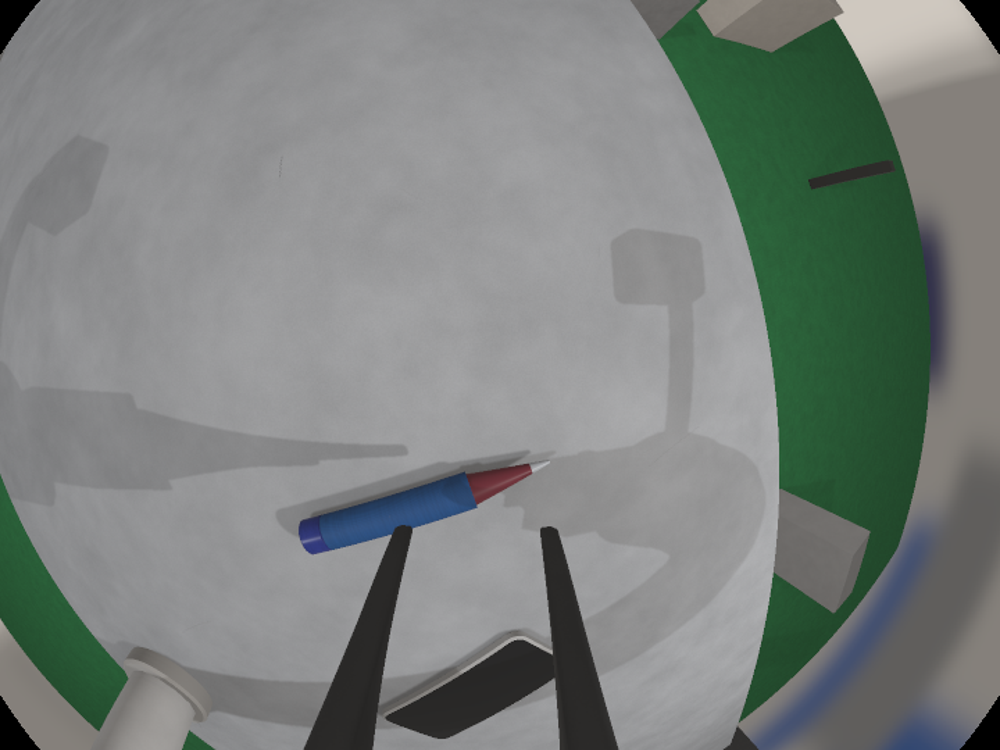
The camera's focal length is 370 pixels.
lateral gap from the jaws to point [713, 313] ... 14.3 centimetres to the right
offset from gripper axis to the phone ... 0.7 centimetres to the left; 17.6 centimetres down
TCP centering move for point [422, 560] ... 3.3 centimetres to the left; 5.9 centimetres down
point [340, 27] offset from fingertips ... 8.2 centimetres to the left; 23.8 centimetres up; 10.1 centimetres forward
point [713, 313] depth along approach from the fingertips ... 10.3 centimetres
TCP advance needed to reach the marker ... 2.5 centimetres
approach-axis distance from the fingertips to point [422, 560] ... 3.1 centimetres
